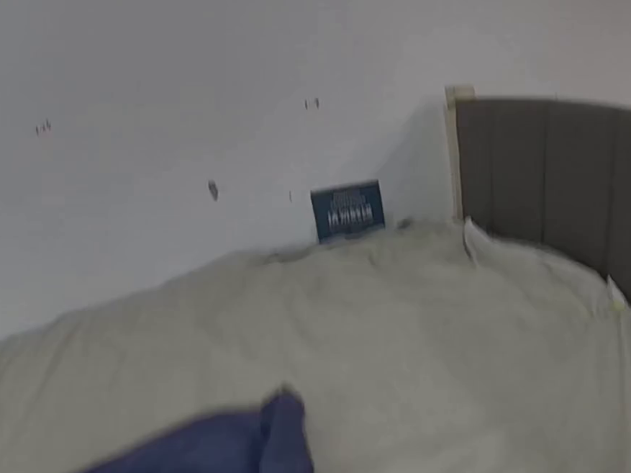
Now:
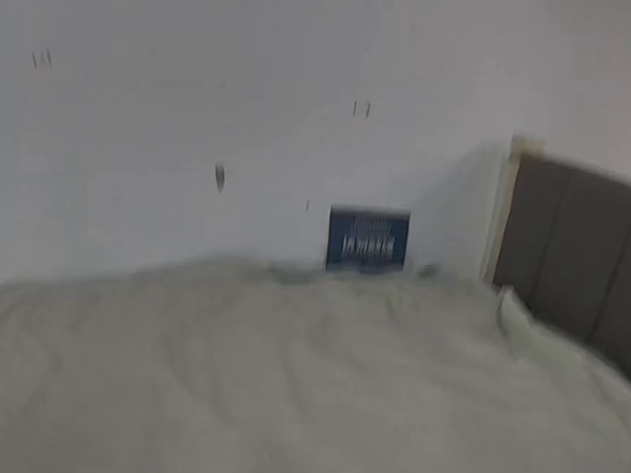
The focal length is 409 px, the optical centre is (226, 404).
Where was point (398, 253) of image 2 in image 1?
[377, 216]
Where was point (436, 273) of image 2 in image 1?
[412, 224]
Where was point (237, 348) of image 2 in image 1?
[257, 313]
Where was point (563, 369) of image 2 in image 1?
[517, 267]
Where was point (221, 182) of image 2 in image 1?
[216, 194]
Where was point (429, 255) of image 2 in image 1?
[404, 210]
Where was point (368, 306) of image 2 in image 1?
[352, 262]
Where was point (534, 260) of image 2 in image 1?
[486, 190]
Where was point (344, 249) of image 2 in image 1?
[330, 224]
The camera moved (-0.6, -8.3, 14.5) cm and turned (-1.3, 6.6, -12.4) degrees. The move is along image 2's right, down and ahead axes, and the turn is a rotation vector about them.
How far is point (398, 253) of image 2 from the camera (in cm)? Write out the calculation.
Match in image 1: (377, 216)
Lens distortion: too large to triangulate
Depth by eye ≈ 77.1 cm
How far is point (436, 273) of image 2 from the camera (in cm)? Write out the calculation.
Match in image 1: (412, 224)
Lens distortion: too large to triangulate
Depth by eye ≈ 67.4 cm
